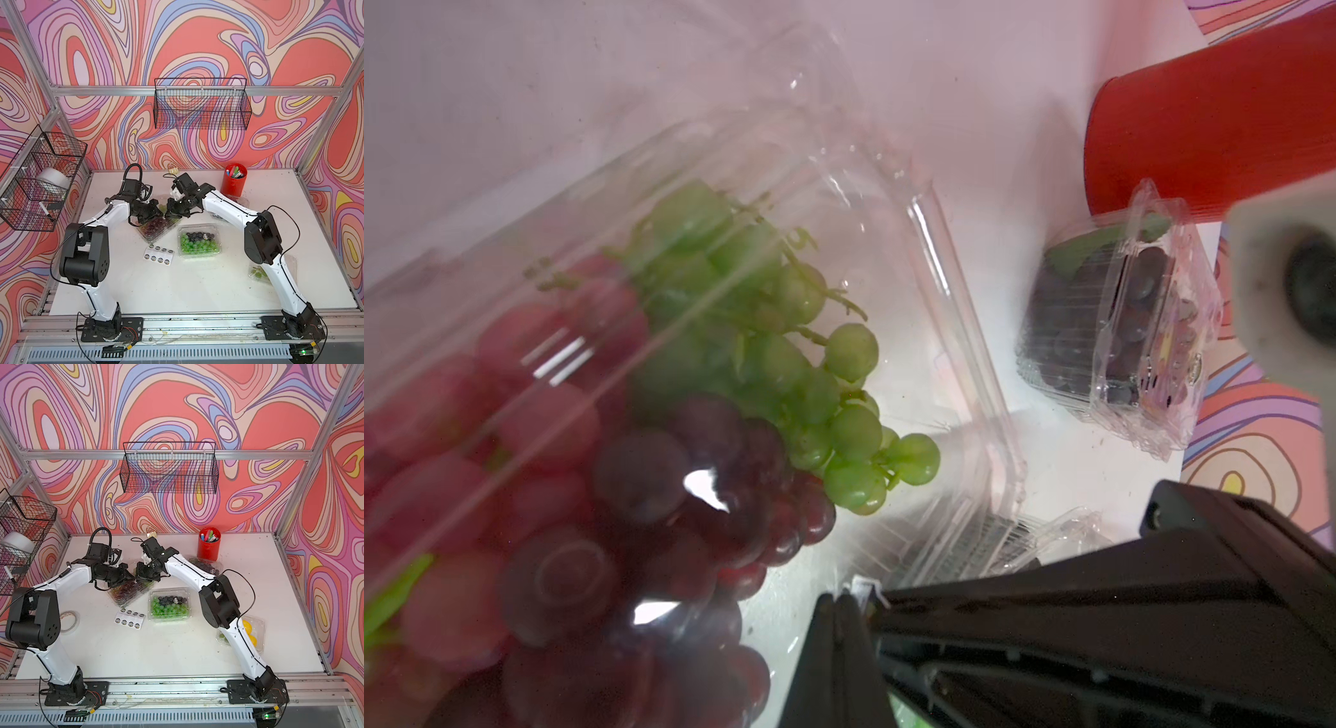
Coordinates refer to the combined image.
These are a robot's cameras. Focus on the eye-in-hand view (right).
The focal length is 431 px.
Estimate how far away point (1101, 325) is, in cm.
24.4
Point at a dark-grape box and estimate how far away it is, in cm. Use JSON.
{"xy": [1121, 319], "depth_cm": 24.9}
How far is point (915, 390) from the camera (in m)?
0.231
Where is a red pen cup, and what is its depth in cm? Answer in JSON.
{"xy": [1255, 100], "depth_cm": 24.4}
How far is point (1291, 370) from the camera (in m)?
0.078
